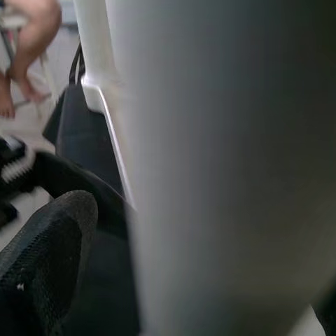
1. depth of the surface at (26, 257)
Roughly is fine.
7 centimeters
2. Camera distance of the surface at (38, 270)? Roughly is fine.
6 centimeters
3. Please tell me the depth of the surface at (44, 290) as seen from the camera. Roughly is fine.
6 centimeters
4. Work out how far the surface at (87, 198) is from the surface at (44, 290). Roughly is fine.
5 centimeters
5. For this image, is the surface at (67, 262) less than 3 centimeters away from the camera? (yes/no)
no
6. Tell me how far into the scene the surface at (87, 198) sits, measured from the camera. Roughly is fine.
10 centimeters
